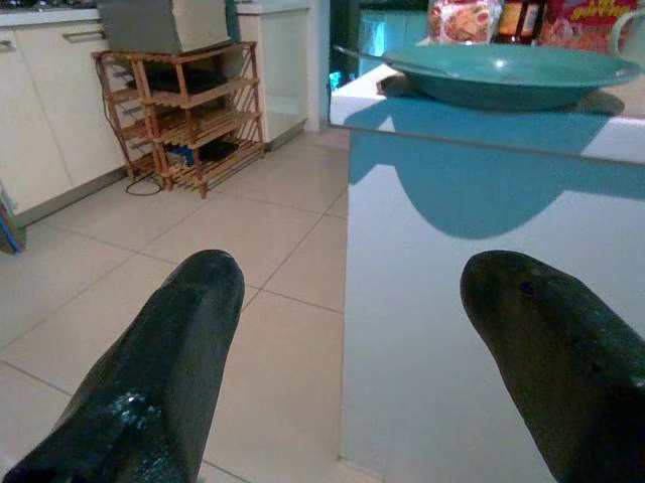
**Along the viewing direction, how far away is the spot at pixel 586,146? Reply in plain English.**
Looks like 37.1 cm.

**distance the spot at pixel 435,129 and the spot at pixel 555,414
Reply in plain English.**
Around 38.0 cm.

**Judging from the image, how far is the spot at pixel 393,141 from the spot at pixel 586,146? Reply in plain English.**
About 18.3 cm apart.

**Which is farther out, the spot at pixel 417,119 or the spot at pixel 555,414? Reply in plain English.**
The spot at pixel 417,119 is deeper.

